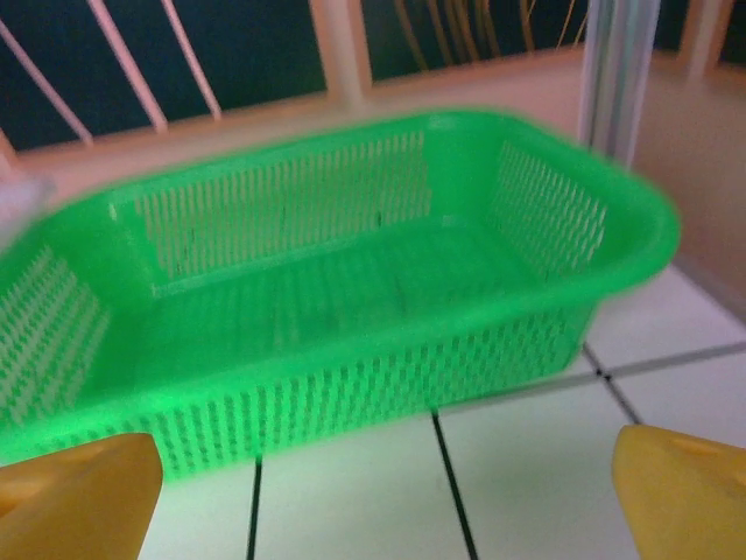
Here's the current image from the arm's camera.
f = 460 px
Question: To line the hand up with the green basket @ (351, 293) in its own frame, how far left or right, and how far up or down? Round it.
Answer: left 2 cm; down 9 cm

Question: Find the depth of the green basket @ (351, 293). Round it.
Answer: 35 cm

